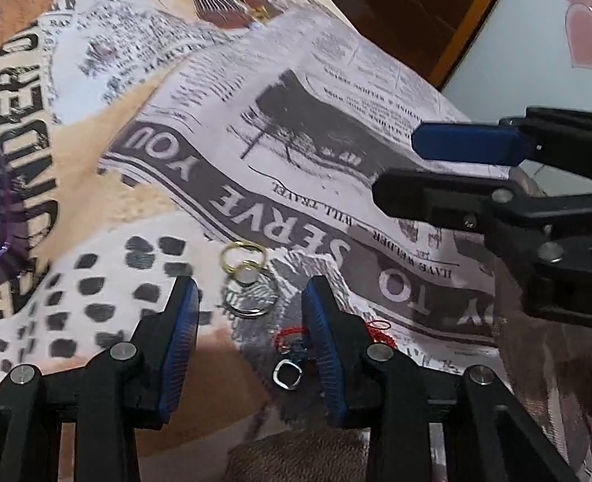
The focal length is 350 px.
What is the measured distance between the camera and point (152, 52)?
0.653ft

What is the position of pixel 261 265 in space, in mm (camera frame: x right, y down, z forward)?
(-14, 10, 139)

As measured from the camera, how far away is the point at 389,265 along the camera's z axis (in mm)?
152

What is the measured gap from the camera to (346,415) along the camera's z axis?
0.235ft

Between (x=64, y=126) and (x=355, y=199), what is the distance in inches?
7.11

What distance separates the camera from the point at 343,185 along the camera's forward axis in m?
0.176

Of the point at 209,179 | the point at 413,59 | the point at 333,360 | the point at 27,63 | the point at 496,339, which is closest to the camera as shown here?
the point at 333,360

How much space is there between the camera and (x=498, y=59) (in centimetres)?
89.8

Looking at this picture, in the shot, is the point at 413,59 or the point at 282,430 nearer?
the point at 282,430

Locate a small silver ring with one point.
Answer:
(288,373)

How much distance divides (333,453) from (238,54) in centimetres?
24.1

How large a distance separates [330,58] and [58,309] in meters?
0.276

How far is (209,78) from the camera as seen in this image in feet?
0.589

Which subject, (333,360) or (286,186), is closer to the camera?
(333,360)

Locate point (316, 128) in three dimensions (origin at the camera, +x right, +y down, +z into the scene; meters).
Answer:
(0.013, -0.069, 0.205)

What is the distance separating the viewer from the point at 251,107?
19.0 centimetres

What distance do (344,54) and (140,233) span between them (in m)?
0.252

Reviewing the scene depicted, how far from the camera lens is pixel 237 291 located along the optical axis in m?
0.132
